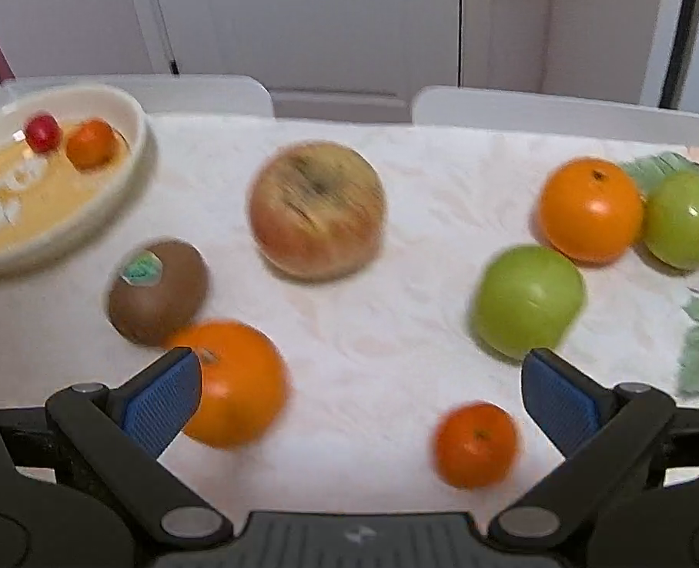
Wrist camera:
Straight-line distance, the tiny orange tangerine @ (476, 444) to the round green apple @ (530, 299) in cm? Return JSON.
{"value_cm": 6.8}

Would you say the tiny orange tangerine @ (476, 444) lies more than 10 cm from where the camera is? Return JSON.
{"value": true}

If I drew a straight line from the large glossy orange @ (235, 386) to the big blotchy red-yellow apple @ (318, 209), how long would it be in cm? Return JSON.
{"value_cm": 9.4}

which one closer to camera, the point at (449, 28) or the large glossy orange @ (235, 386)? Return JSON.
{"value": "large glossy orange @ (235, 386)"}

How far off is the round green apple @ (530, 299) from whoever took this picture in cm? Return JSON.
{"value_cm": 24.2}

